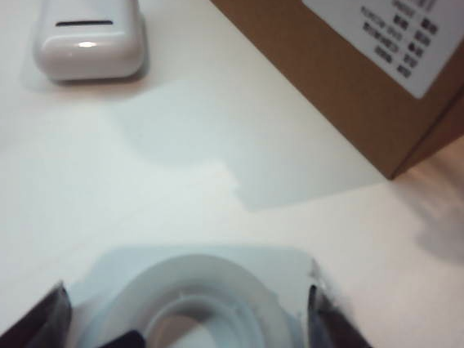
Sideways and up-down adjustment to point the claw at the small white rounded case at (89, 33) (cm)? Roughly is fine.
left 4 centimeters; up 5 centimeters
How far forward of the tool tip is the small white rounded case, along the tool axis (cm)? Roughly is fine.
8 centimeters
